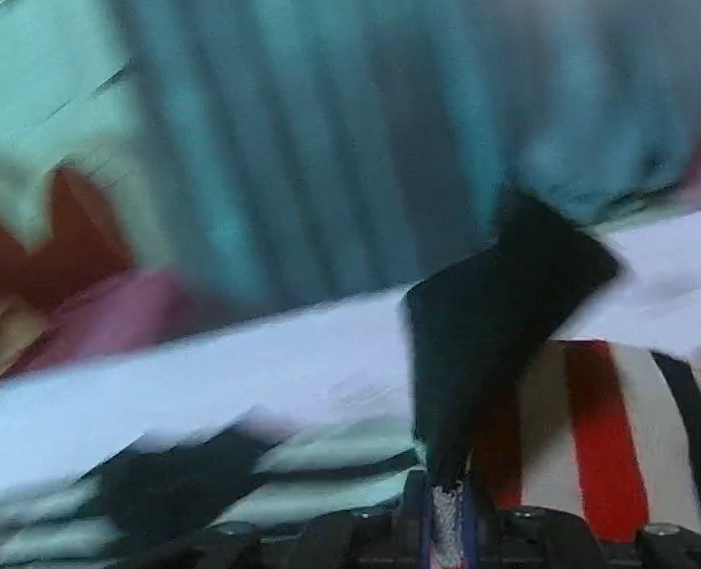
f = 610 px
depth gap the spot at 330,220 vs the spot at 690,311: 1.21 metres.
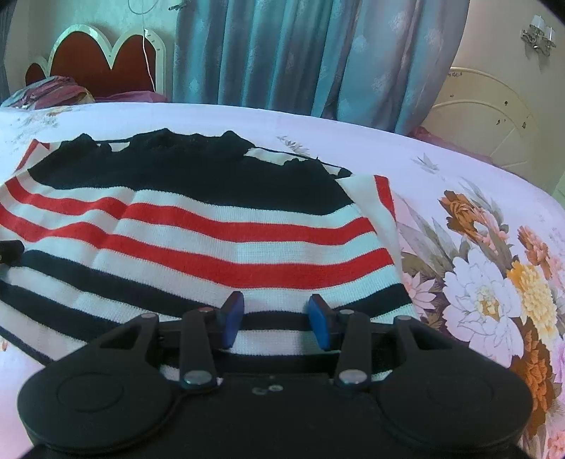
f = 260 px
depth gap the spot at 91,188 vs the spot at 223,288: 0.04 metres.
